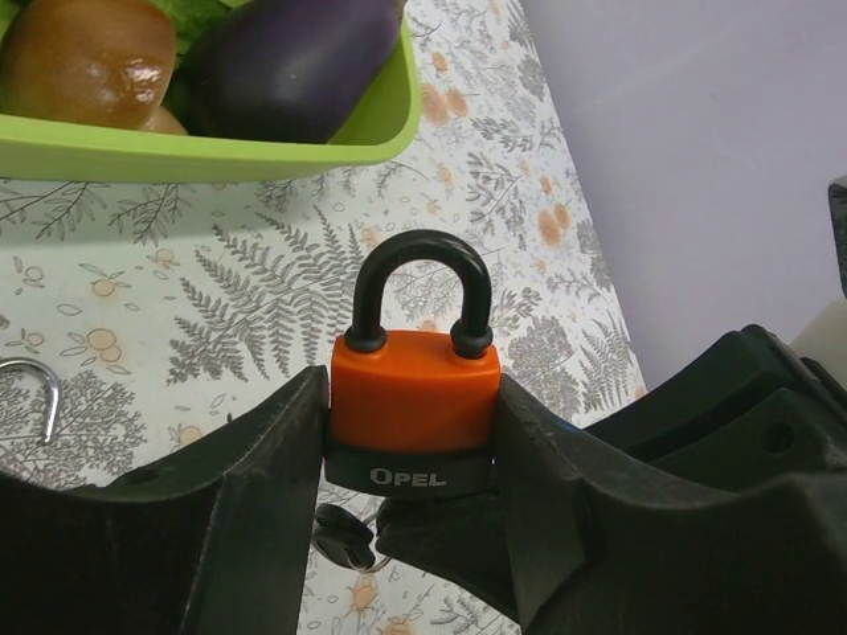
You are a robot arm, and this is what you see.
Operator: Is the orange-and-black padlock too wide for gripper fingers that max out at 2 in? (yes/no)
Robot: No
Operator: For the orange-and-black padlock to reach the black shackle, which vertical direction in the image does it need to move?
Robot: Up
